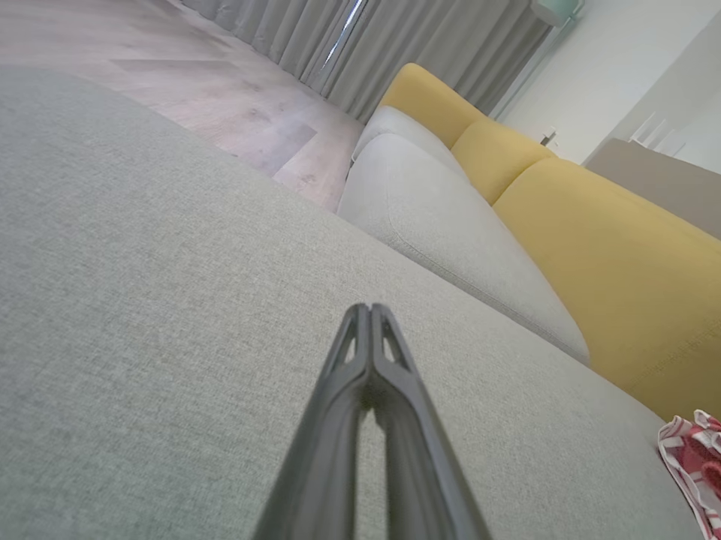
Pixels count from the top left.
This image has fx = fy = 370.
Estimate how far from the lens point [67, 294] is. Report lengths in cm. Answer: 16.4 cm
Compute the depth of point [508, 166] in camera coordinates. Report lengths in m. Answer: 1.717 m
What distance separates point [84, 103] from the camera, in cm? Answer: 31.5 cm
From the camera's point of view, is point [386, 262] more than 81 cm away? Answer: no
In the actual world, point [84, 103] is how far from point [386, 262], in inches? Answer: 12.0 in
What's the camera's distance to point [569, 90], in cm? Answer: 228.2 cm
